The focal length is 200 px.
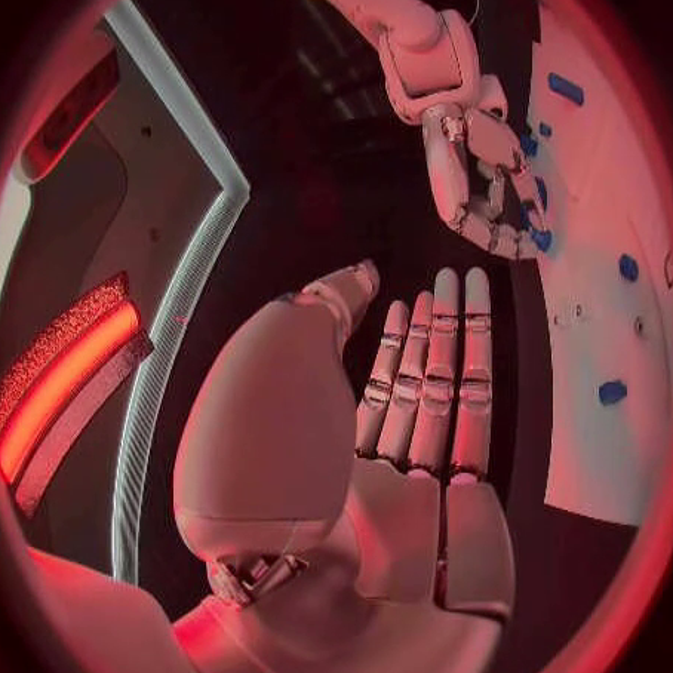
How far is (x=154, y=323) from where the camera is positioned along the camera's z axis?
1098mm

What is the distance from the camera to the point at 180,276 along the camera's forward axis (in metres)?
1.199

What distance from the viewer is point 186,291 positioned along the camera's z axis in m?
1.245

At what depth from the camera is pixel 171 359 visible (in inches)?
47.52

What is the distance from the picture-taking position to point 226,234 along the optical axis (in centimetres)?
141.0

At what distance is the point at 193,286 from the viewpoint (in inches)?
50.52

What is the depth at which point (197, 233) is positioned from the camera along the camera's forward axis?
1.260 m

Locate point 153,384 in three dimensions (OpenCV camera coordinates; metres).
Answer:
(-1.368, 0.284, 1.112)

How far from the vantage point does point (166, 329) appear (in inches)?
46.02

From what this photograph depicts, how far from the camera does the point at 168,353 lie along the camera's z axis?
118.8 centimetres

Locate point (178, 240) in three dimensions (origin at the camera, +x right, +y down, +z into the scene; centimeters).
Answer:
(-116.4, -57.3, 115.2)
